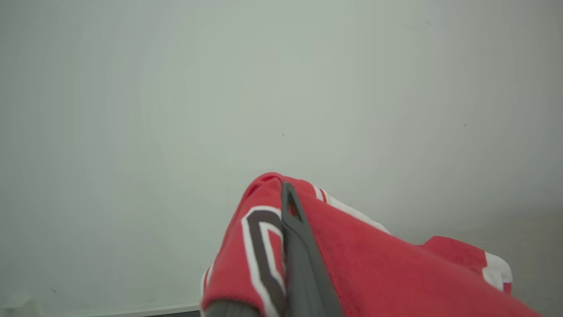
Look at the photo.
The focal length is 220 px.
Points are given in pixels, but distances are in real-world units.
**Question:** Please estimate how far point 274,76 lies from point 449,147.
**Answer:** 56.3 centimeters

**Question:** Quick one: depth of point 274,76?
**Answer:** 58.7 centimeters

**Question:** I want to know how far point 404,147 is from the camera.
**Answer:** 63.8 centimeters

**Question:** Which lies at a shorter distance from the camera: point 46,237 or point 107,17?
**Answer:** Point 107,17

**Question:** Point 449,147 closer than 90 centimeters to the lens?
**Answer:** Yes

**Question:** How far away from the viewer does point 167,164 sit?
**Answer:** 63.8 centimeters

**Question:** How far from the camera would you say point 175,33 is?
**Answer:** 55.6 centimeters

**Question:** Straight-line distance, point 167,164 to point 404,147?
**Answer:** 70.8 centimeters

